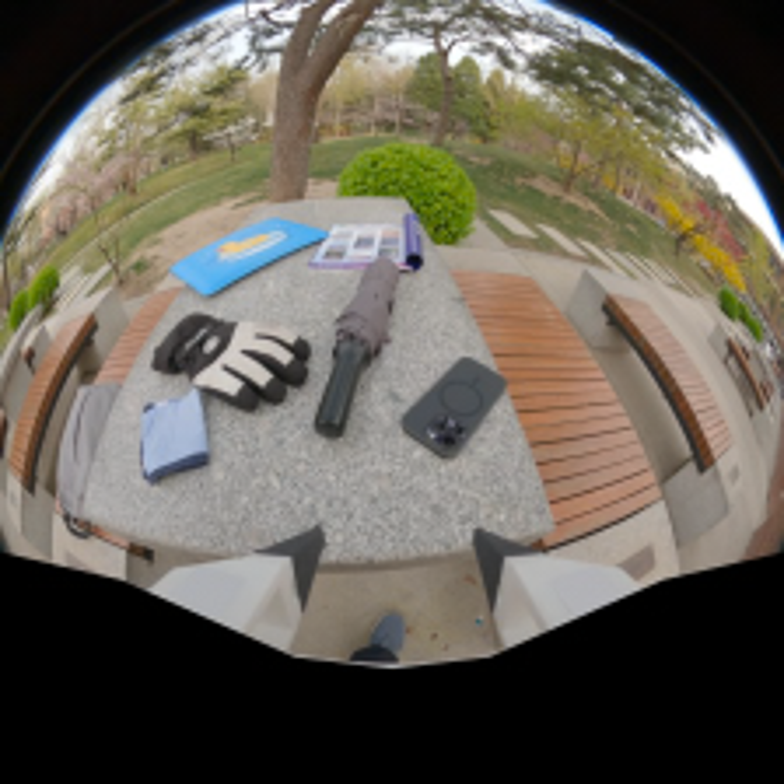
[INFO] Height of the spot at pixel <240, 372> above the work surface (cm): 3.3
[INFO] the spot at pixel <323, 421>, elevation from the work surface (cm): 3.3
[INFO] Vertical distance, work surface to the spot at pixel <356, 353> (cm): 4.1
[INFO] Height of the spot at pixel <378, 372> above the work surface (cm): 0.0
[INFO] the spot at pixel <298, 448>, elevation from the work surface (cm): 0.0
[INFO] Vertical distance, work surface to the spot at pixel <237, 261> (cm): 2.4
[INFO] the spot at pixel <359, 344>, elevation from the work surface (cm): 4.3
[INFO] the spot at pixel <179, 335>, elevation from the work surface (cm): 4.2
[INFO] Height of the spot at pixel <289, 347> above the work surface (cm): 2.8
